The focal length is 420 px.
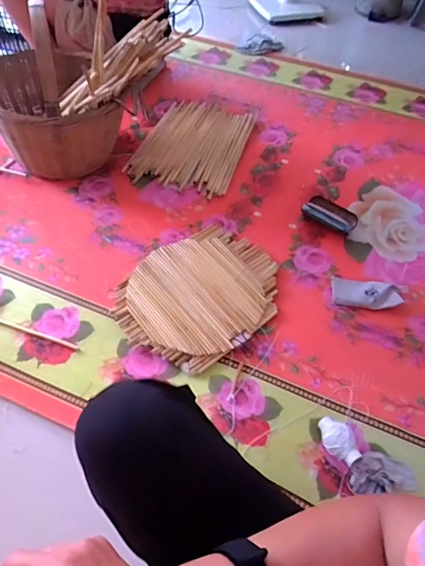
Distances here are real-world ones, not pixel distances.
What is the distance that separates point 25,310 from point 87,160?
495 mm

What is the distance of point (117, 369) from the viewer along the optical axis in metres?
0.943

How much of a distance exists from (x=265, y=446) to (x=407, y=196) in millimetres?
972

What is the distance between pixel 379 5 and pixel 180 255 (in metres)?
1.574

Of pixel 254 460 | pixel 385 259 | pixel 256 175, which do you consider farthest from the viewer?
pixel 256 175

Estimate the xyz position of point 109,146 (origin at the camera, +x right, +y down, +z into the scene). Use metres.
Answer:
(-0.318, -0.423, 1.309)

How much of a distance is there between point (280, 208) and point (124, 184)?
48.4 centimetres

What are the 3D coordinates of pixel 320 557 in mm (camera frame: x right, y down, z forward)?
(83, 210, 324)

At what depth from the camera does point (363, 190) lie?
1.288m

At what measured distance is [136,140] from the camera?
57.86 inches

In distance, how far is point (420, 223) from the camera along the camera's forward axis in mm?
1252

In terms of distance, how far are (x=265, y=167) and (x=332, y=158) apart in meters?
0.213

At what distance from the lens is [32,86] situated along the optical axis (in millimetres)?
1343

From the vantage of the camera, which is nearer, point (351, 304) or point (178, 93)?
point (351, 304)

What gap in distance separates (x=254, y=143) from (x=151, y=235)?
52.2cm

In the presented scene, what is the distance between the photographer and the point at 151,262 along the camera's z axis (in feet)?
3.626

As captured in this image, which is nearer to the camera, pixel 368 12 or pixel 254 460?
pixel 254 460

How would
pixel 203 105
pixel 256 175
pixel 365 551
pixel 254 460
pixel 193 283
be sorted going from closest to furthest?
pixel 365 551 < pixel 254 460 < pixel 193 283 < pixel 256 175 < pixel 203 105

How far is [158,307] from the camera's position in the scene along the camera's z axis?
1.020m

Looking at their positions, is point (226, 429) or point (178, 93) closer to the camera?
point (226, 429)

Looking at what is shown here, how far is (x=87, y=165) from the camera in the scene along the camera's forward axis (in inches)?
50.27

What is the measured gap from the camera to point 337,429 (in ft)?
2.738

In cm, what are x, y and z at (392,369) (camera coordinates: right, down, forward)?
(42.8, 20.6, 100.6)
